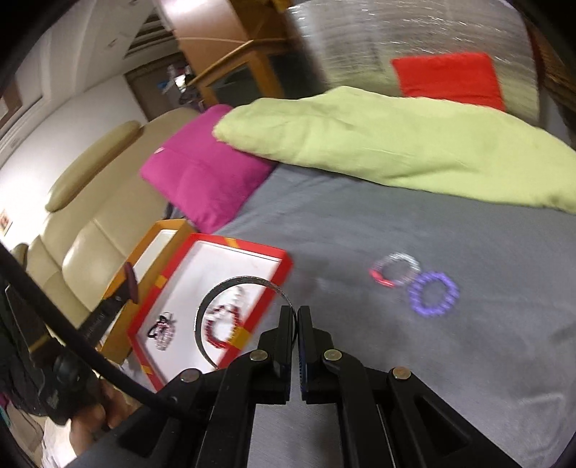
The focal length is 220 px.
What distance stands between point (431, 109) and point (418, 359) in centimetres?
54.4

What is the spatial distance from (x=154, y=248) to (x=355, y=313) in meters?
0.52

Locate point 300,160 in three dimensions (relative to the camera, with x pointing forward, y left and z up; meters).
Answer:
(0.405, -0.016, 0.182)

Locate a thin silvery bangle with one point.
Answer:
(214, 293)

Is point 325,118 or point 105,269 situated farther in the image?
point 105,269

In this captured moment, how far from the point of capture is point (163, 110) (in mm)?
3072

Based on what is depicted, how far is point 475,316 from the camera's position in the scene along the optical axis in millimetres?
164

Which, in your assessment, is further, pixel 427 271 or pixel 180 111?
pixel 180 111

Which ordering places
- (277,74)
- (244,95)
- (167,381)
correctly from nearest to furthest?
(167,381)
(277,74)
(244,95)

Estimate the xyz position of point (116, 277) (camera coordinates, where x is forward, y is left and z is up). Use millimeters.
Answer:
(455, 472, -64)

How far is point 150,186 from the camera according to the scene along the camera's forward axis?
585 millimetres

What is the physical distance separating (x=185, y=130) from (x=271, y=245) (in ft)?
1.61

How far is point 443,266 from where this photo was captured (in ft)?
0.72

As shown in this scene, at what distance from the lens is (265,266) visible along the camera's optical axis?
32.2 cm

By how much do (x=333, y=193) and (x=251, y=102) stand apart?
70.5 centimetres

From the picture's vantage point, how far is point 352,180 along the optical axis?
402 mm

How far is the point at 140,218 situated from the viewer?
1.823 feet

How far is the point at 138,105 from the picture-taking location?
8.653 feet
